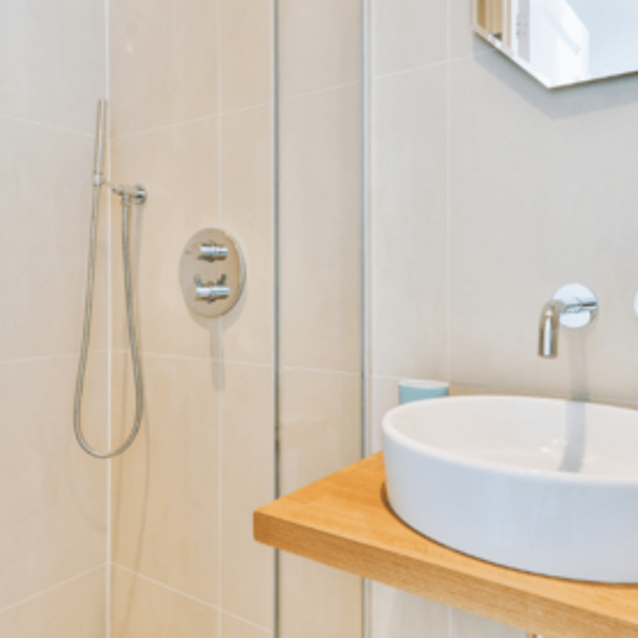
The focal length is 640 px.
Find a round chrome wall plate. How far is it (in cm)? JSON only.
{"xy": [213, 272], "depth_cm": 130.6}
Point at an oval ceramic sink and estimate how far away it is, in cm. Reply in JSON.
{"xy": [567, 489], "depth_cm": 61.9}
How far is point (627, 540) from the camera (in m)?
0.62
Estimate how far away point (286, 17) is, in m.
0.90
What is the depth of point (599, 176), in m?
0.95
